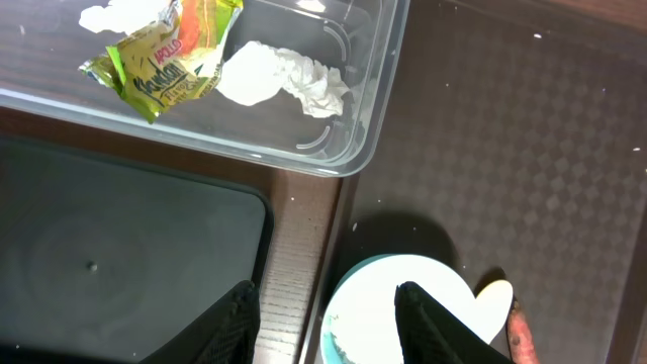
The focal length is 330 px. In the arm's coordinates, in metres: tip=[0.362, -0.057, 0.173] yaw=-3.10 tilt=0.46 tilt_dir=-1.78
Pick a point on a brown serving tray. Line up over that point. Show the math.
Brown serving tray: at (505, 152)
Spot straight below the gripper: (297, 219)
Gap right in the image ≈ 0.185 m
Gap up in the image ≈ 0.060 m
Image right, in the arm's axes = (cos(yaw), sin(yaw)) = (cos(-3.10), sin(-3.10)) = (-0.999, -0.042)
Image up, in the arm's axes = (-sin(yaw), cos(yaw)) = (0.042, -0.999)
Move = gap right · image right + gap up · image up = 0.185 · (-0.999, -0.042) + 0.060 · (0.042, -0.999) = (-0.182, -0.068) m
New position = tip + move = (0.362, -0.057) + (-0.182, -0.068) = (0.180, -0.125) m
Distance to move = √((-0.182)² + (-0.068)²) = 0.194 m
Lined up before moving (within 0.02 m)? 0.194 ≥ 0.02, so no
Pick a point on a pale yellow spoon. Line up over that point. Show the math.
Pale yellow spoon: at (495, 300)
Spot straight below the gripper: (297, 219)
Gap right in the image ≈ 0.176 m
Gap up in the image ≈ -0.072 m
Image right, in the arm's axes = (cos(yaw), sin(yaw)) = (cos(-3.10), sin(-3.10)) = (-0.999, -0.042)
Image up, in the arm's axes = (-sin(yaw), cos(yaw)) = (0.042, -0.999)
Move = gap right · image right + gap up · image up = 0.176 · (-0.999, -0.042) + (-0.072) · (0.042, -0.999) = (-0.179, 0.065) m
New position = tip + move = (0.362, -0.057) + (-0.179, 0.065) = (0.183, 0.008) m
Distance to move = √((-0.179)² + 0.065²) = 0.190 m
Lined up before moving (within 0.02 m)? 0.190 ≥ 0.02, so no
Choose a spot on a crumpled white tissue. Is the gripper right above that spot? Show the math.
Crumpled white tissue: at (288, 81)
Spot straight below the gripper: (297, 219)
Gap right in the image ≈ -0.010 m
Gap up in the image ≈ 0.106 m
Image right, in the arm's axes = (cos(yaw), sin(yaw)) = (cos(-3.10), sin(-3.10)) = (-0.999, -0.042)
Image up, in the arm's axes = (-sin(yaw), cos(yaw)) = (0.042, -0.999)
Move = gap right · image right + gap up · image up = -0.010 · (-0.999, -0.042) + 0.106 · (0.042, -0.999) = (0.014, -0.105) m
New position = tip + move = (0.362, -0.057) + (0.014, -0.105) = (0.376, -0.162) m
Distance to move = √(0.014² + (-0.105)²) = 0.106 m
Lined up (within 0.02 m)? 0.106 ≥ 0.02, so no
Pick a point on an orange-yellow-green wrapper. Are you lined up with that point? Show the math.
Orange-yellow-green wrapper: at (162, 61)
Spot straight below the gripper: (297, 219)
Gap right in the image ≈ -0.092 m
Gap up in the image ≈ 0.111 m
Image right, in the arm's axes = (cos(yaw), sin(yaw)) = (cos(-3.10), sin(-3.10)) = (-0.999, -0.042)
Image up, in the arm's axes = (-sin(yaw), cos(yaw)) = (0.042, -0.999)
Move = gap right · image right + gap up · image up = -0.092 · (-0.999, -0.042) + 0.111 · (0.042, -0.999) = (0.097, -0.107) m
New position = tip + move = (0.362, -0.057) + (0.097, -0.107) = (0.459, -0.164) m
Distance to move = √(0.097² + (-0.107)²) = 0.144 m
Lined up (within 0.02 m)? 0.144 ≥ 0.02, so no
